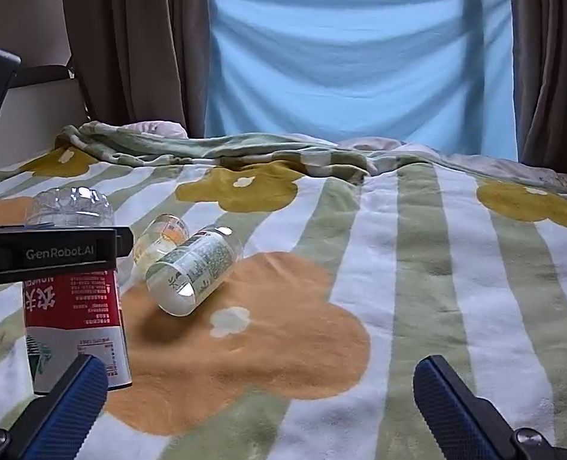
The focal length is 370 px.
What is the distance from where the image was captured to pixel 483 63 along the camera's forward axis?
38.82 inches

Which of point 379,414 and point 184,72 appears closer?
point 379,414

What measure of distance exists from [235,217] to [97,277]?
0.402 m

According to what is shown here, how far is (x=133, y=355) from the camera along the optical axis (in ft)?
0.996

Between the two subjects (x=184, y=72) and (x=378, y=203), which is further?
(x=184, y=72)

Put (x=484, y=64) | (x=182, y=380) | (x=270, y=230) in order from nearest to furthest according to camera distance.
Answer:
1. (x=182, y=380)
2. (x=270, y=230)
3. (x=484, y=64)

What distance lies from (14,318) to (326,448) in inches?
14.54

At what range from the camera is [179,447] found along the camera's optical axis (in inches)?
8.35

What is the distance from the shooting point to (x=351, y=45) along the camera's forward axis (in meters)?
1.094

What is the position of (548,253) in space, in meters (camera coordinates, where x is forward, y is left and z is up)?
(0.397, -0.353, -0.024)

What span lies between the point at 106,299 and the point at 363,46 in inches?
45.81

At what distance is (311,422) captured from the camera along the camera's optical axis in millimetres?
231

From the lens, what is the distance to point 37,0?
0.995 meters

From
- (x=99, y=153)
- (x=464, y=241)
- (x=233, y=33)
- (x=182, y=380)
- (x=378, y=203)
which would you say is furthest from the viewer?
(x=233, y=33)

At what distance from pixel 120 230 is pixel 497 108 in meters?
1.216

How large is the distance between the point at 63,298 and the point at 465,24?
127.5cm

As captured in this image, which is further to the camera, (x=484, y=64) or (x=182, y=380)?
(x=484, y=64)

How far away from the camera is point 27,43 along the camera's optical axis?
39.80 inches

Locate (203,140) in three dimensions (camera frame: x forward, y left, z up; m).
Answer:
(0.909, 0.200, 0.231)

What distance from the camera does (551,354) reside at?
0.259 m

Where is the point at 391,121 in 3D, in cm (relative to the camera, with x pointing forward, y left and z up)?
(115.0, -35.8, 36.0)

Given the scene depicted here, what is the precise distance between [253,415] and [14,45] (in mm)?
1454

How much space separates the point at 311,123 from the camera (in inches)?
48.35
